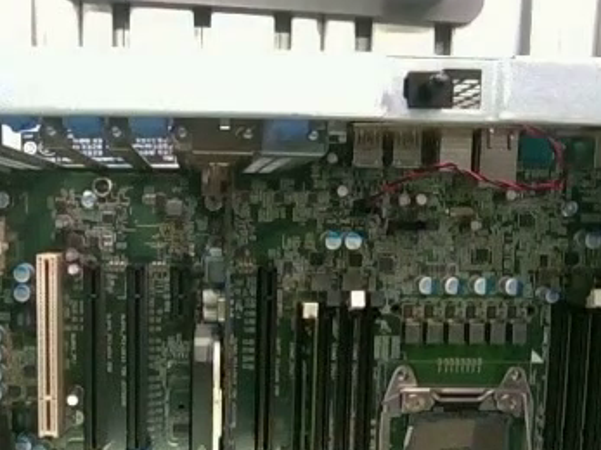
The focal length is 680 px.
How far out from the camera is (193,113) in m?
0.173

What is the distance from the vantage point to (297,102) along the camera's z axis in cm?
17.6

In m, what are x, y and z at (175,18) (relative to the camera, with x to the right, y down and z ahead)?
(-0.062, -0.102, 0.340)

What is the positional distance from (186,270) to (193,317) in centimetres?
2.3

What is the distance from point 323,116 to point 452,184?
0.173 metres

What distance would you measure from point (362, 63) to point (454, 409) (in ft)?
0.706

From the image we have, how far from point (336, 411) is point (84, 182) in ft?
0.536

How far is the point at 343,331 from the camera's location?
330 mm

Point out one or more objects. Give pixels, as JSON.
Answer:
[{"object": "gpu", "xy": [203, 400]}]

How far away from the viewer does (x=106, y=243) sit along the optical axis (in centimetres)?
31.5

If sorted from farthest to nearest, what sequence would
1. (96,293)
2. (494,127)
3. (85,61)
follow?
(96,293)
(494,127)
(85,61)

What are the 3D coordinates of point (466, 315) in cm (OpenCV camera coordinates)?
(7.9, 4.4, 33.9)

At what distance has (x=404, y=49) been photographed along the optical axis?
35.6 cm

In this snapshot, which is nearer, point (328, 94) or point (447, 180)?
point (328, 94)

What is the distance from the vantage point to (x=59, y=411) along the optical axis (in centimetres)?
30.0

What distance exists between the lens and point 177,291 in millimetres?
319

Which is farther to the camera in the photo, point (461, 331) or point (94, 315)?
point (461, 331)

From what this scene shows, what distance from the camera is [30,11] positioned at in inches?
12.93
